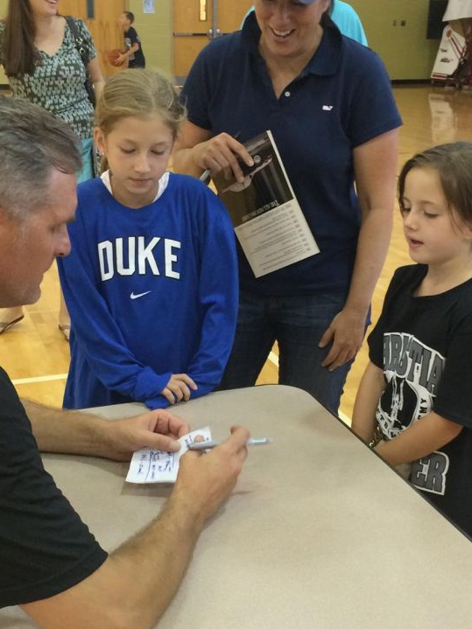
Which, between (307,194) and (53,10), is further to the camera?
(53,10)

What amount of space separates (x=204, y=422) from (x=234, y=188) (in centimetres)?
75

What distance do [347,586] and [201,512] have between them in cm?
29

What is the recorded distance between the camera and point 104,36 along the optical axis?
15120 mm

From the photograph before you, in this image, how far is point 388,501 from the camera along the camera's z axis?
1.55 meters

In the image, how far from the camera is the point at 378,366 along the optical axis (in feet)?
6.87

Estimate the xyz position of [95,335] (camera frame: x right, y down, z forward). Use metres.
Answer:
(-0.36, 0.06, 2.08)

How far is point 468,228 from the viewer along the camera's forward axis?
6.31 feet

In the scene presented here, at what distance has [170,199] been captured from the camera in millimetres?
2175

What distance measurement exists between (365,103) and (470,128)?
10322mm

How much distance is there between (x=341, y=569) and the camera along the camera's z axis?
1.35 metres

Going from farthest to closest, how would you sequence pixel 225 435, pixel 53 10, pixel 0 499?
pixel 53 10 → pixel 225 435 → pixel 0 499

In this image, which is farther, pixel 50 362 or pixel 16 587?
pixel 50 362

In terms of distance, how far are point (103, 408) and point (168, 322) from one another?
1.07ft

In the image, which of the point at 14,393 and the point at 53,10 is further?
the point at 53,10

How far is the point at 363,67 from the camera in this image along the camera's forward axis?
2198mm

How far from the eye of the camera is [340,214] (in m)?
2.33

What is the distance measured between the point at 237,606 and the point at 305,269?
1.25m

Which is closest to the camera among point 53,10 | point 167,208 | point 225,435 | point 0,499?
point 0,499

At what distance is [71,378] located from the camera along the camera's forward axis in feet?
7.59

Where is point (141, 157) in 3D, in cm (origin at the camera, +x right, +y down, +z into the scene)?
(-24, -40, 206)

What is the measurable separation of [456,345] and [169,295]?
78 cm

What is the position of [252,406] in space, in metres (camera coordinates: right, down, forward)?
(0.04, 0.23, 1.98)
